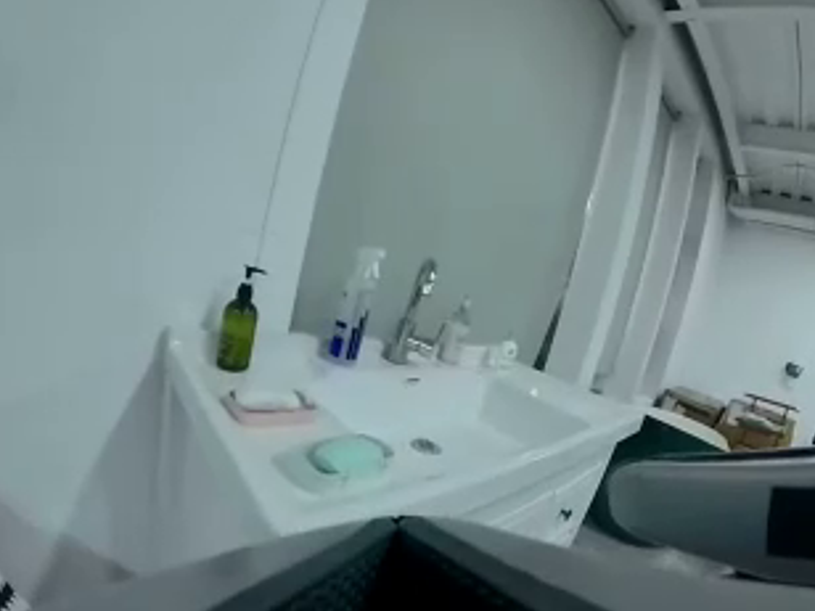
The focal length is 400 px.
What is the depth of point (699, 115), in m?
2.44
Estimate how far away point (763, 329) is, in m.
3.76
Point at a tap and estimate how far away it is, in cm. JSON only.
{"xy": [403, 342], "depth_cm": 92.3}
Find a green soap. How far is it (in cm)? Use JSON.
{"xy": [350, 456], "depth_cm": 45.0}
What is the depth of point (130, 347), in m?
0.61
